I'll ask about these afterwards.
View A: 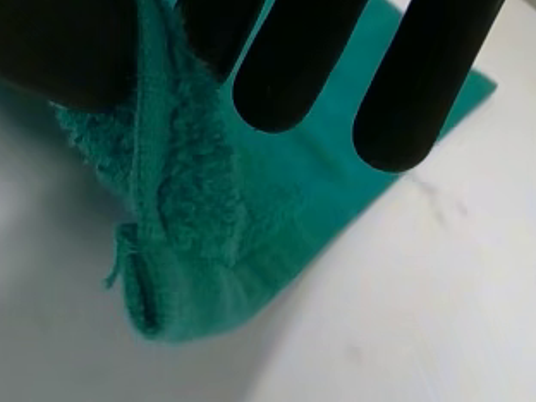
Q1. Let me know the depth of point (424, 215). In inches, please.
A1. ~12.5 inches

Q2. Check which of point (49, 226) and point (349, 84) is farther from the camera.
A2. Point (349, 84)

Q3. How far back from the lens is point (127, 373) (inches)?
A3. ~7.5 inches

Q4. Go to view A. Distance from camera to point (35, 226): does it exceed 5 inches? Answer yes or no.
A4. Yes

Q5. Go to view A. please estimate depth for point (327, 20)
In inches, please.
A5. ~5.2 inches

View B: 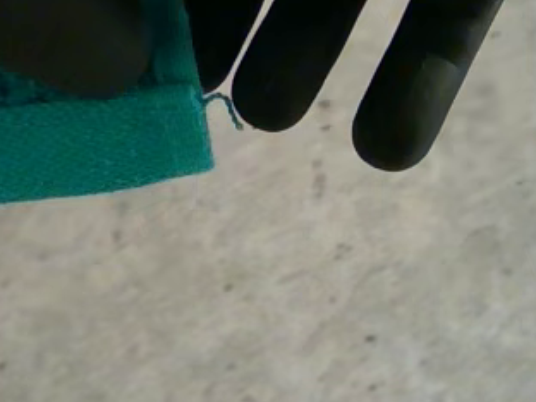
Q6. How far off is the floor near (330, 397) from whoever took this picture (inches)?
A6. ~28.1 inches

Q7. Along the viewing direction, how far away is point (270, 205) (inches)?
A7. ~26.2 inches

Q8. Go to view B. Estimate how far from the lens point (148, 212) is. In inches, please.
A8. ~23.6 inches

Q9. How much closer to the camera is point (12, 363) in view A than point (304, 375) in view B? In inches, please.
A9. 20.5 inches

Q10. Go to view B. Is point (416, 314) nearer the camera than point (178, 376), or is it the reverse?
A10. Point (178, 376)

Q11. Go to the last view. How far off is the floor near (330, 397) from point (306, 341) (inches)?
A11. ~2.6 inches

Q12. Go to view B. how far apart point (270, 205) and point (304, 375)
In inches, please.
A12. ~6.9 inches

